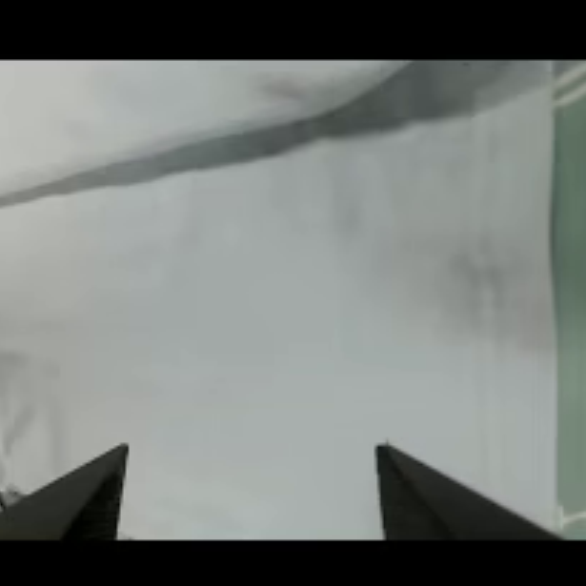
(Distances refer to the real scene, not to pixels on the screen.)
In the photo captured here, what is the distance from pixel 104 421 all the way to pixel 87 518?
21.6 cm

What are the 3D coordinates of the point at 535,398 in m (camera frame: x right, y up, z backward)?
(0.074, -0.033, -0.205)

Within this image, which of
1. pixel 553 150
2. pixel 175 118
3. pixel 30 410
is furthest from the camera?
pixel 30 410

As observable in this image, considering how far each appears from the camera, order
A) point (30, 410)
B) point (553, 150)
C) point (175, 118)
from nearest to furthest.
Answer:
point (553, 150)
point (175, 118)
point (30, 410)

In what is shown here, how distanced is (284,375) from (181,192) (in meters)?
0.087

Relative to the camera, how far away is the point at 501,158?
0.633 feet

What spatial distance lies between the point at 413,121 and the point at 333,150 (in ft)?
0.099

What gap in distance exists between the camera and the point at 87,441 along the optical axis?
14.84 inches

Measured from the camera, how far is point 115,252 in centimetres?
31.1

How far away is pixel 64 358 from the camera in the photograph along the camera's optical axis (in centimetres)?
36.7

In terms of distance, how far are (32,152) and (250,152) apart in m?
0.142

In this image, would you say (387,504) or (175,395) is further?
(175,395)

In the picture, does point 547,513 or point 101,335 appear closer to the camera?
point 547,513

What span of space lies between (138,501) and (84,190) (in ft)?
0.572

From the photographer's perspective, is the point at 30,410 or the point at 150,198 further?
the point at 30,410

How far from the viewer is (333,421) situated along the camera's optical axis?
0.840ft

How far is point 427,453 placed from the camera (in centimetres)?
23.3

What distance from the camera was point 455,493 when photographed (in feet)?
0.516

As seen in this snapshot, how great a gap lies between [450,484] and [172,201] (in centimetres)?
17.0

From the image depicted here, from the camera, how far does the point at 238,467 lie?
0.980 feet

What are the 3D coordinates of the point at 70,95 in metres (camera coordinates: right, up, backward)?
(-0.102, 0.090, -0.299)

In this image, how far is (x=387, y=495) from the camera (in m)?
0.185

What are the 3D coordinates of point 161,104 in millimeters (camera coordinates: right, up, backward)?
(-53, 76, -267)
